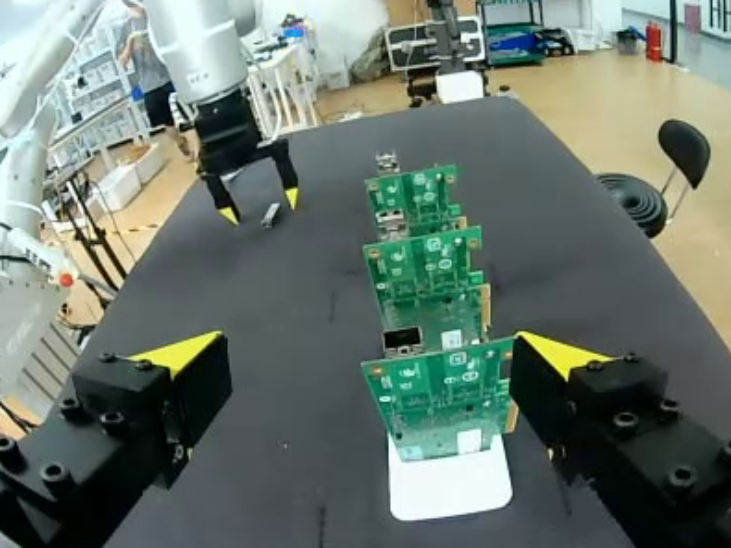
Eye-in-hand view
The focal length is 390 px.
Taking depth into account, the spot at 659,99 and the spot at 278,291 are 3157 millimetres apart.
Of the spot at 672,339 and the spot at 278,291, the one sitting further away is the spot at 278,291.
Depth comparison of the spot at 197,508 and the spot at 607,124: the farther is the spot at 607,124.
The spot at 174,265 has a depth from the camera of 510 millimetres.
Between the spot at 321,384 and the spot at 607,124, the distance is 2501 millimetres.
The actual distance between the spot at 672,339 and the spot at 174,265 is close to 590 millimetres.
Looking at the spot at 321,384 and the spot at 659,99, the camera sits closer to the spot at 321,384.
